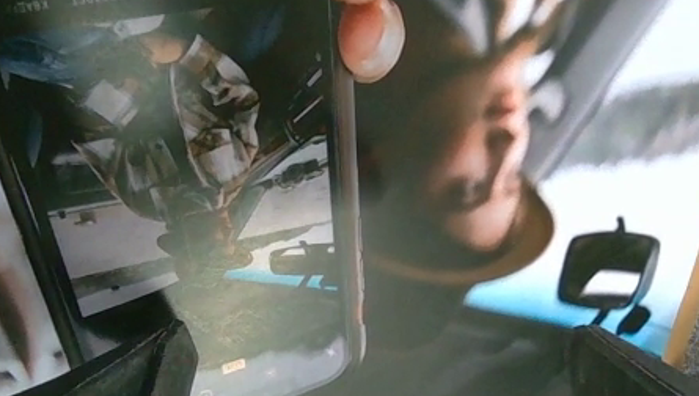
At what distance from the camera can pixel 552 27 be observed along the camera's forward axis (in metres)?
0.172

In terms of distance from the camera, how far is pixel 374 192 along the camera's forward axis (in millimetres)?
163

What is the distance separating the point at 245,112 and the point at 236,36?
0.015 metres

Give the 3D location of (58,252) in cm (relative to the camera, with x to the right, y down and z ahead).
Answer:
(-5.5, 1.0, 13.0)

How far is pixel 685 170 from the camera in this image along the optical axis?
0.228 m

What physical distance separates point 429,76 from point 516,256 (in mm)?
68

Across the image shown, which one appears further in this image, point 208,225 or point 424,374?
point 424,374

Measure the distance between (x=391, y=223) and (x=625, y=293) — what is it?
0.379ft

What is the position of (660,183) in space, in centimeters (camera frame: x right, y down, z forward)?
(10.5, -0.5, 22.3)

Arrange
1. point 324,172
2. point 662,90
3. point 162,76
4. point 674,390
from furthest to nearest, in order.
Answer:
point 662,90, point 324,172, point 162,76, point 674,390

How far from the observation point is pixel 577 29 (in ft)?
0.580

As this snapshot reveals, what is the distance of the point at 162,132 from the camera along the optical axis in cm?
13.2

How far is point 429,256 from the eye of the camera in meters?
0.181

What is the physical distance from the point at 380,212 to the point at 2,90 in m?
0.085

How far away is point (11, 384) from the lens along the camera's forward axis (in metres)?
0.135

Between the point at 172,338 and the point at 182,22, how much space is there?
0.062m

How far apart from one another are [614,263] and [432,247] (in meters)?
0.084

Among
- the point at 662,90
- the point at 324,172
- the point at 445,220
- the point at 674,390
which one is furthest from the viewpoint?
the point at 662,90

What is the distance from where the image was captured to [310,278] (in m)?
0.163

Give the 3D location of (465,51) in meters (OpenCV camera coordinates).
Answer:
(0.028, -0.034, 0.161)

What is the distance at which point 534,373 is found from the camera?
22.7 cm

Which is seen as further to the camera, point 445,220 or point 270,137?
point 445,220

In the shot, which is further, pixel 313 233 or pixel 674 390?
pixel 313 233
